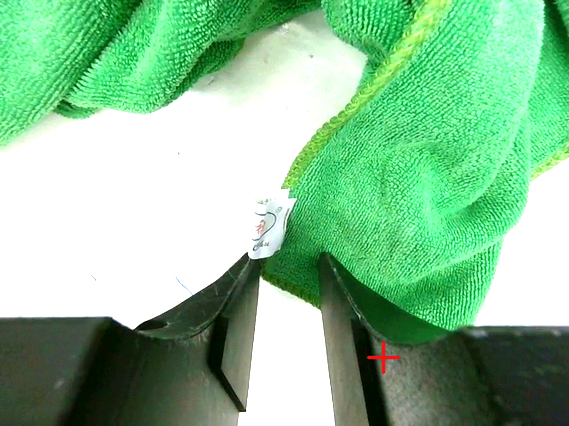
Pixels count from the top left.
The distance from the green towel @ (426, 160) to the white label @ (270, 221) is 2.3 inches.
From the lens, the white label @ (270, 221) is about 5.1 inches away.
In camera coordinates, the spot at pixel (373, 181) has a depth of 4.8 inches.
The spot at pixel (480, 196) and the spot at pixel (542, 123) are 1.6 inches apart.
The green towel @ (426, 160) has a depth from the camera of 4.4 inches.
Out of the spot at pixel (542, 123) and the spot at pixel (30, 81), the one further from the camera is the spot at pixel (542, 123).
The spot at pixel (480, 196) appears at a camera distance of 4.7 inches.
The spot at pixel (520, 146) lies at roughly 4.4 inches from the camera.
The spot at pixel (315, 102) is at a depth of 5.1 inches.
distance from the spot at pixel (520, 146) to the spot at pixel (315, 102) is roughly 2.8 inches
